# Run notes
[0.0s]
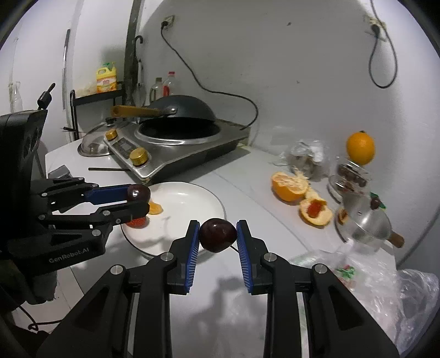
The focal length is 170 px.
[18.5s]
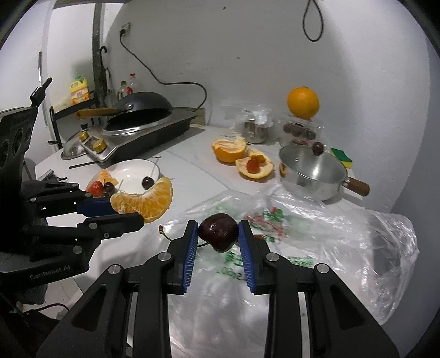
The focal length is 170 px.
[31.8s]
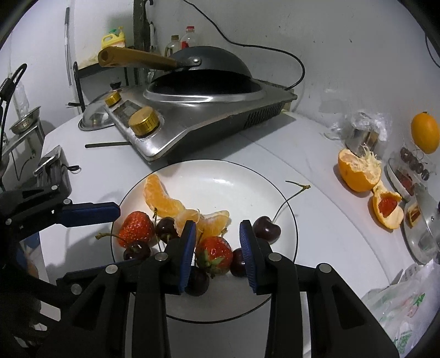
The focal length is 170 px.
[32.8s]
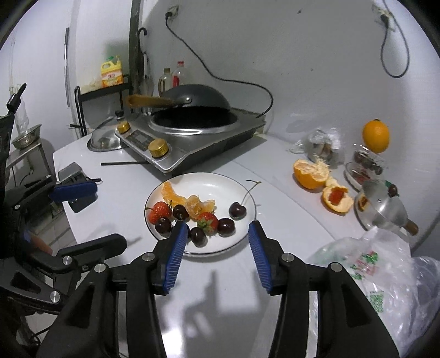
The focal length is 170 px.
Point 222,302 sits eighteen centimetres from the camera.
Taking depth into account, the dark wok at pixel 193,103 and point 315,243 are forty-eight centimetres apart.
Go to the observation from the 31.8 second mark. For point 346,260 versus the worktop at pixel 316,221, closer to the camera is point 346,260.
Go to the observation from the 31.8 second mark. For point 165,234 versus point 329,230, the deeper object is point 329,230.
